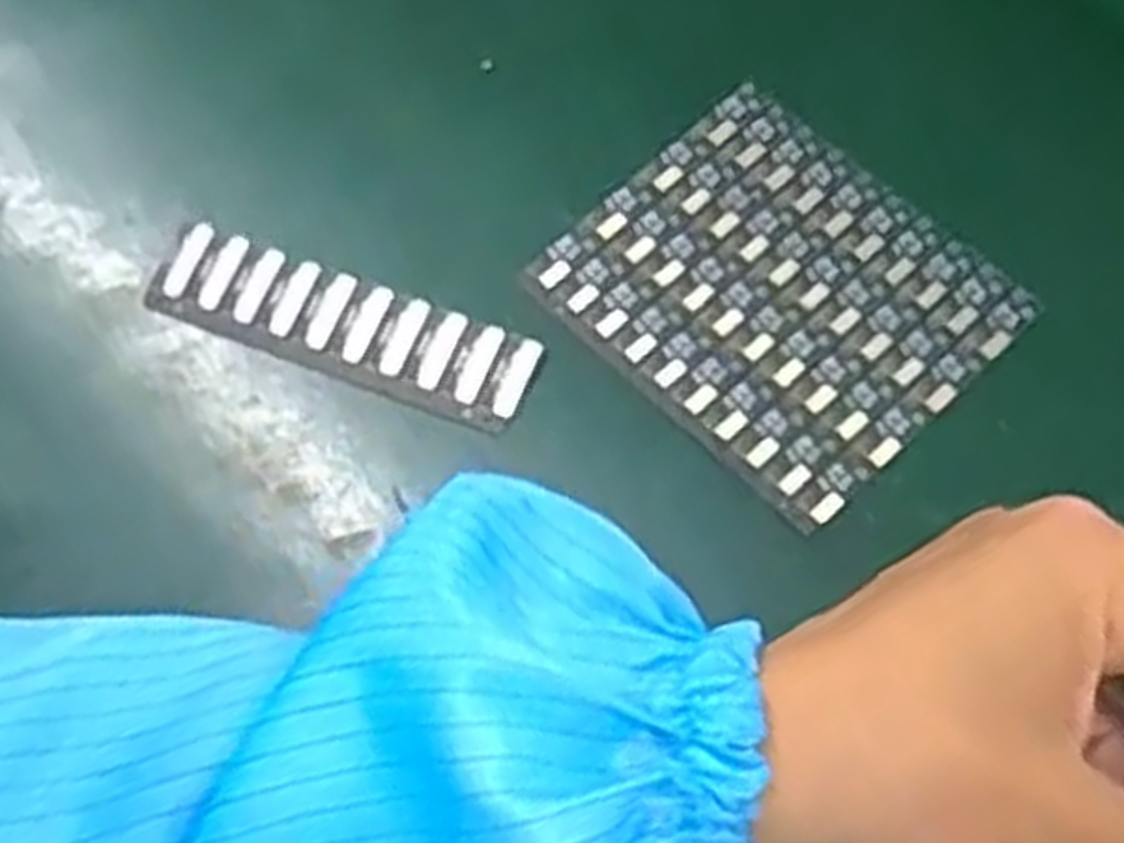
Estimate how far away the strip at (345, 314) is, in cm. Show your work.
Edges: (165, 262), (530, 390)
Physical span ≈ 9.4 cm
Span in pixels = sqrt((530 - 165)^2 + (390 - 262)^2) = 387 px
Focal length ≈ 1480 px
Distance = focal length * physical span / span in pixels = 1480 * 9.4 / 387 = 35.9 cm
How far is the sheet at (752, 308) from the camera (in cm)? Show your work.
Edges: (639, 170), (930, 424)
Physical span ≈ 9.4 cm
Span in pixels = sqrt((930 - 639)^2 + (424 - 170)^2) = 386 px
Distance = focal length * physical span / span in pixels = 1480 * 9.4 / 386 = 36.0 cm
